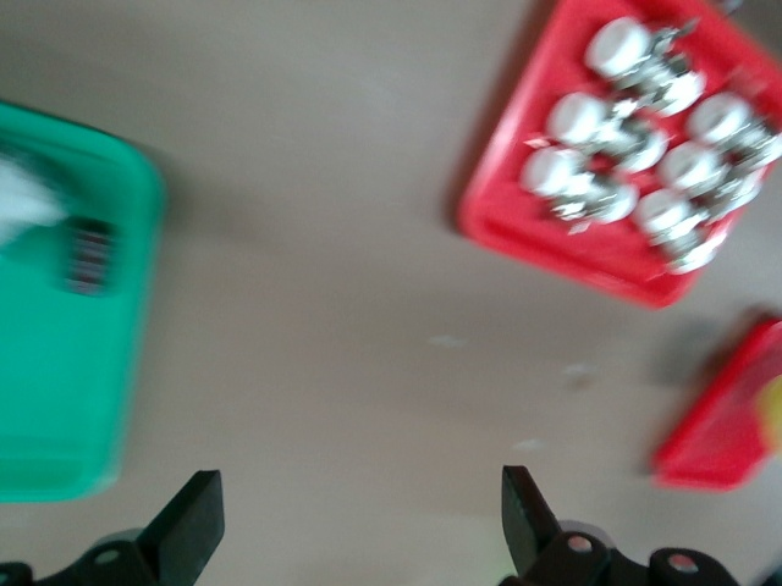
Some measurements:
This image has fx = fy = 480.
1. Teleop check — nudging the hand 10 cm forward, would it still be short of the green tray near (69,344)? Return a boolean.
True
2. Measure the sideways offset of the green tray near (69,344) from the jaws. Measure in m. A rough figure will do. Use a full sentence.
To be in line with the green tray near (69,344), the fingertips should slide 0.26 m left.
